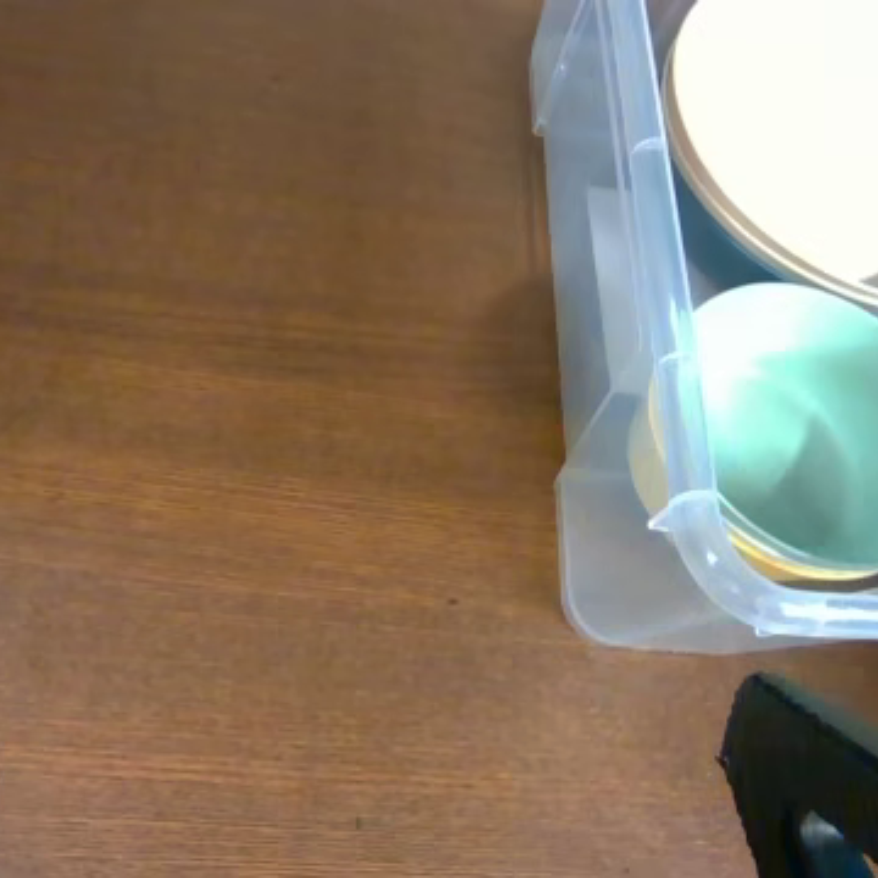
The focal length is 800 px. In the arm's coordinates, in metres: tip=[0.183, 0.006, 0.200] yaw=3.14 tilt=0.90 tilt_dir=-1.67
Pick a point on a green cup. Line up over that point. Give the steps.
Green cup: pixel (835, 430)
Going straight down, the gripper lands at: (279, 779)
Error right in the image ≈ 0.238 m
Error up in the image ≈ 0.145 m
Image right, in the arm's axes = (cos(yaw), sin(yaw)) = (cos(3.14), sin(3.14)) = (-1.000, 0.002)
Image up, in the arm's axes = (-sin(yaw), cos(yaw)) = (-0.002, -1.000)
Move = error right * image right + error up * image up = 0.238 * (-1.000, 0.002) + 0.145 * (-0.002, -1.000) = (-0.238, -0.145) m
New position = tip + move = (0.183, 0.006) + (-0.238, -0.145) = (-0.055, -0.139) m
Distance to move = sqrt((-0.238)^2 + (-0.145)^2) = 0.279 m
Lined up already (within 0.02 m)? 0.279 >= 0.02, so no
